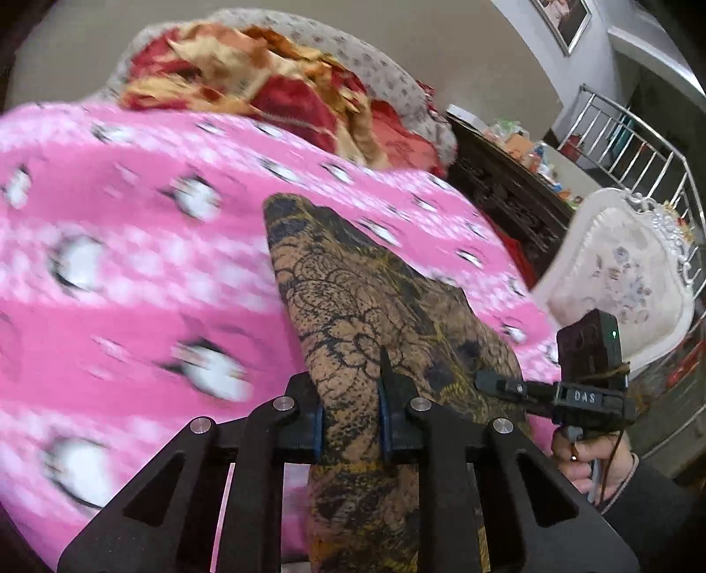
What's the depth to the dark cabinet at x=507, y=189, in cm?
102.7 centimetres

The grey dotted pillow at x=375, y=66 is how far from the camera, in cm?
70.4 centimetres

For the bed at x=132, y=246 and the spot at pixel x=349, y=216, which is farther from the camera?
The spot at pixel x=349, y=216

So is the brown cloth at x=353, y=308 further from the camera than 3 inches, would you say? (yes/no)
Yes

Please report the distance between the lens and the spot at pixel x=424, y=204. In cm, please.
47.1 centimetres

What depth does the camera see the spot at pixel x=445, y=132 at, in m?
0.993 metres

